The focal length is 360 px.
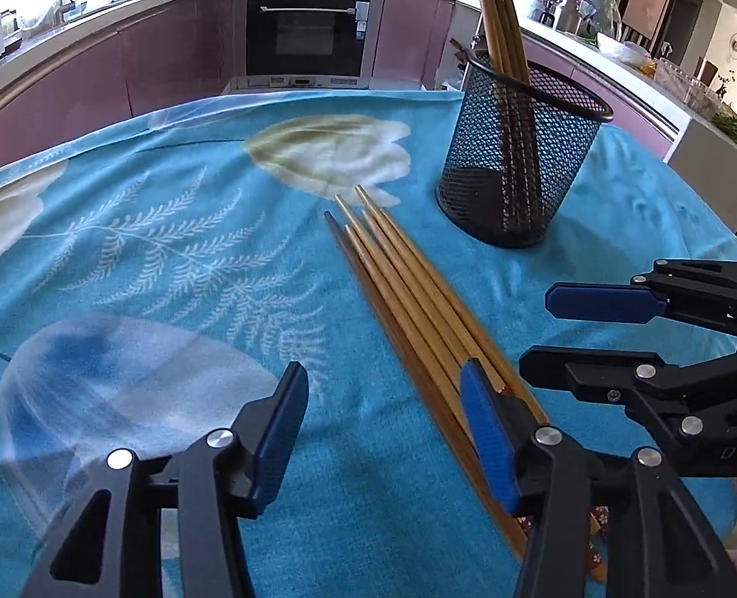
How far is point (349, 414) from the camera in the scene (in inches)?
5.32

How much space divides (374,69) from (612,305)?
2392 millimetres

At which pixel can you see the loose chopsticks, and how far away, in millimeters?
(409, 296), 172 millimeters

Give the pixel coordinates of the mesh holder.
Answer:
(520,162)

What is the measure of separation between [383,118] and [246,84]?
7.373 ft

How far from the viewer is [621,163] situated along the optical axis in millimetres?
330

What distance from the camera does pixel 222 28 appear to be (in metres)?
1.529

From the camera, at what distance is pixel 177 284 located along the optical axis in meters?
0.159

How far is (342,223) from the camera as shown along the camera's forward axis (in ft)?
0.654

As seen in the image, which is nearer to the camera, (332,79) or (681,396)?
(681,396)

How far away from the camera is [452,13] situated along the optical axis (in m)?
1.520

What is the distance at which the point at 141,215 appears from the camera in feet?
0.602

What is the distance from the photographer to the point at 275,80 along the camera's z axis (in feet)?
6.542

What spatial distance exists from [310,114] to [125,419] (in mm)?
263

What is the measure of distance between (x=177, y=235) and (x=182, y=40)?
146.8 centimetres

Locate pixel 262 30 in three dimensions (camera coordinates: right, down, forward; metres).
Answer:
(-0.680, -1.631, 1.686)

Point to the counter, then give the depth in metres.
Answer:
(145,261), 0.165 metres

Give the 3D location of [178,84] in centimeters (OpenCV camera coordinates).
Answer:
(-78.9, -85.6, 112.3)

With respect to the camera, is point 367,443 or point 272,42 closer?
point 367,443
